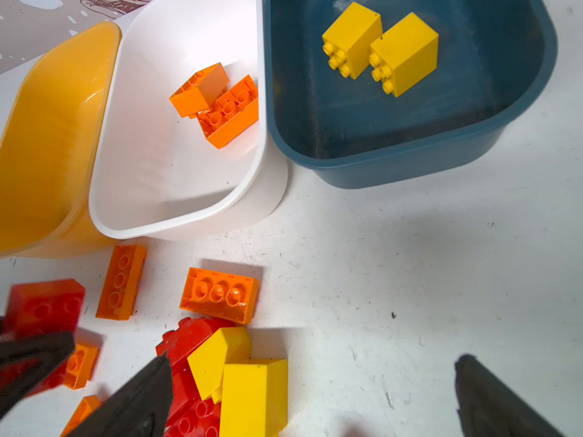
lens-to-teal tub near 516,66 distance	7.0 inches
fingers-to-teal tub near 516,66 vertical offset, tool frame	3.2 inches up
the yellow brick near 254,396 left or right of hand	Left
the teal tub near 516,66 left-right relation to gripper	Right
Up or down in image to aim the jaws at the yellow brick near 254,396	Down
